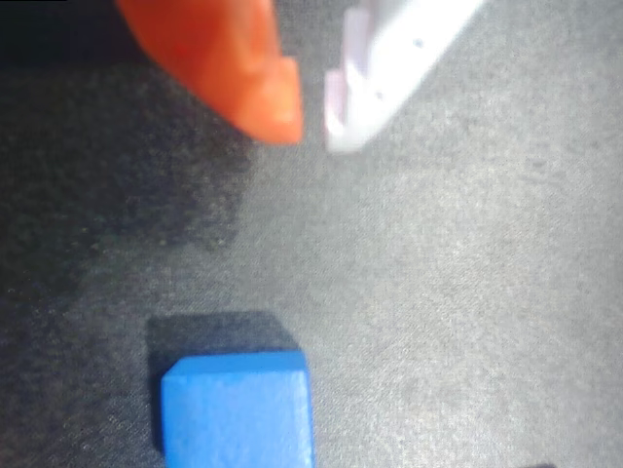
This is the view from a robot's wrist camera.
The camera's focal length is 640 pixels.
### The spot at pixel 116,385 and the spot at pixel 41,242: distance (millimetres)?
41 mm

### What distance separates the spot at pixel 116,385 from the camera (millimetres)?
157 mm

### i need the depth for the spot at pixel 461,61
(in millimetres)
171 mm

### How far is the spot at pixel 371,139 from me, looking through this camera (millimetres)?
166 mm

